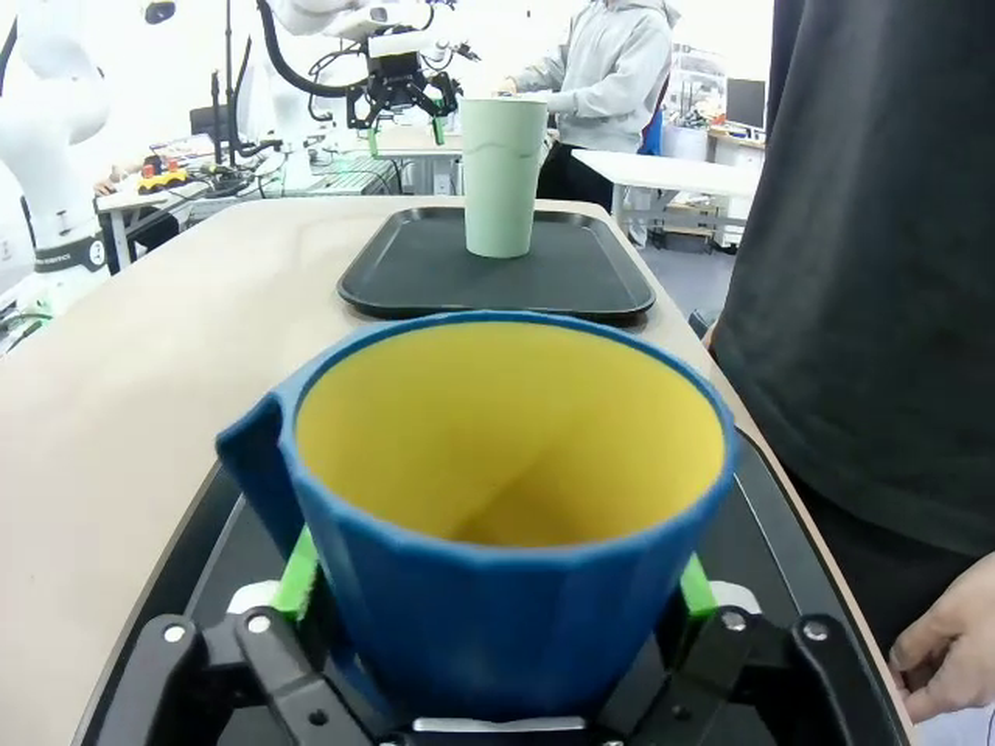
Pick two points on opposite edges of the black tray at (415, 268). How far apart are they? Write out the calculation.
Actual size ≈ 27.5 cm
Edge pixels: (354, 261), (640, 269)
Size in pixels = √((640 − 354)² + (269 − 261)²) = 286 px
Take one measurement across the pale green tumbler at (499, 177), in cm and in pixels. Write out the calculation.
Actual size ≈ 7.2 cm
Edge pixels: (464, 177), (537, 177)
Size in pixels = 537 − 464 = 73 px
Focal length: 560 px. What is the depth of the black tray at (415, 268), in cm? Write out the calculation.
Distance from the camera = focal length × actual size / size in pixels = 560 × 27.5 / 286 = 53.8 cm
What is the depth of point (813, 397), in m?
0.289
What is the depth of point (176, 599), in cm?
18.2
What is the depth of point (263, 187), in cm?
159.1
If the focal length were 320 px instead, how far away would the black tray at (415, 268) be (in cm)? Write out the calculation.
Distance from the camera = focal length × actual size / size in pixels = 320 × 27.5 / 286 = 30.8 cm
